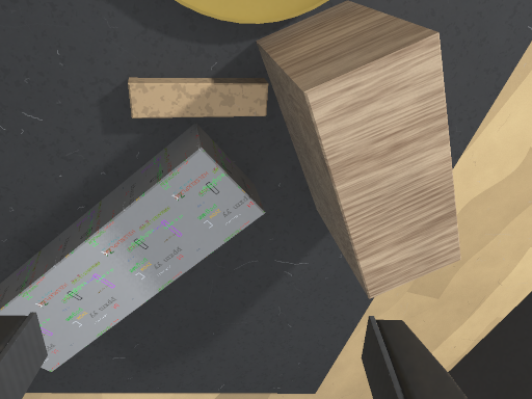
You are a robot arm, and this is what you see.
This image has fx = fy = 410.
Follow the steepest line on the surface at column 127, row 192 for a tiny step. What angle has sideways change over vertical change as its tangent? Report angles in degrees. 0°
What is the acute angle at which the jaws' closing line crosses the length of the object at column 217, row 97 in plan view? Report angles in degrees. 2°
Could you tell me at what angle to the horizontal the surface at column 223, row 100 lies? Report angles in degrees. 0°
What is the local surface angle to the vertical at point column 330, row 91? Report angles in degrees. 90°
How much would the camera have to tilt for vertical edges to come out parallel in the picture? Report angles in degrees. 55°
